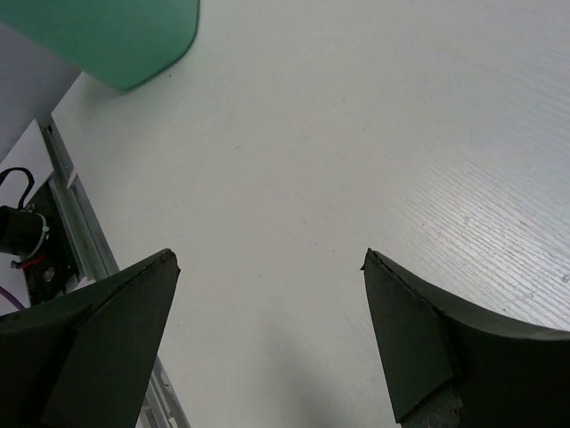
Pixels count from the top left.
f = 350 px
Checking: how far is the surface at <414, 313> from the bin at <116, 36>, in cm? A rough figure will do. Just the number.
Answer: 49
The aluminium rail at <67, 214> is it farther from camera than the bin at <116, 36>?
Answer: yes
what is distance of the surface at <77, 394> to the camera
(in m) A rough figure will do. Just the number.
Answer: 0.08
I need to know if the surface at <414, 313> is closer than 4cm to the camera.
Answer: no
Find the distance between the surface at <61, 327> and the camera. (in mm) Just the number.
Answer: 73
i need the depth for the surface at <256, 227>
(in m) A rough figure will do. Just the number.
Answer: 0.33
